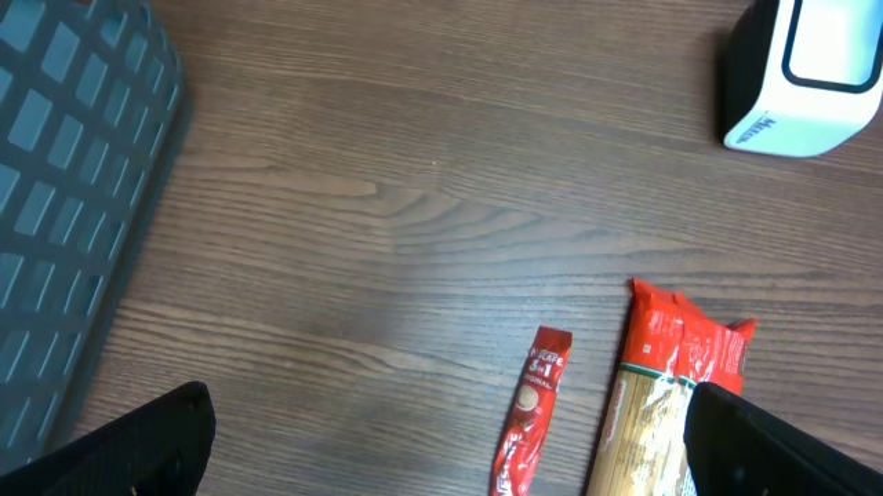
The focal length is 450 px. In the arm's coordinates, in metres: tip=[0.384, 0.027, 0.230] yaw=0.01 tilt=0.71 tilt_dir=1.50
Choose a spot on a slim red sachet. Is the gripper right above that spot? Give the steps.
Slim red sachet: pixel (519, 452)
Spot straight below the gripper: (419, 375)
Offset right in the image ≈ 0.069 m
Offset up in the image ≈ -0.051 m
Image right, in the arm's axes = (cos(yaw), sin(yaw)) = (cos(0.01), sin(0.01)) = (1.000, 0.010)
Image up, in the arm's axes = (-sin(yaw), cos(yaw)) = (-0.010, 1.000)
Move = offset right × image right + offset up × image up = 0.069 × (1.000, 0.010) + (-0.051) × (-0.010, 1.000) = (0.070, -0.050) m
New position = tip + move = (0.384, 0.027) + (0.070, -0.050) = (0.454, -0.023) m
Distance to move = √(0.070² + (-0.050)²) = 0.086 m
Lined up (within 0.02 m)? 0.086 ≥ 0.02, so no
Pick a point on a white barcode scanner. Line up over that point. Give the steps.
White barcode scanner: pixel (805, 50)
Spot straight below the gripper: (419, 375)
Offset right in the image ≈ 0.267 m
Offset up in the image ≈ 0.227 m
Image right, in the arm's axes = (cos(yaw), sin(yaw)) = (cos(0.01), sin(0.01)) = (1.000, 0.010)
Image up, in the arm's axes = (-sin(yaw), cos(yaw)) = (-0.010, 1.000)
Move = offset right × image right + offset up × image up = 0.267 × (1.000, 0.010) + 0.227 × (-0.010, 1.000) = (0.265, 0.230) m
New position = tip + move = (0.384, 0.027) + (0.265, 0.230) = (0.649, 0.257) m
Distance to move = √(0.265² + 0.230²) = 0.351 m
Already lined up (within 0.02 m)? 0.351 ≥ 0.02, so no
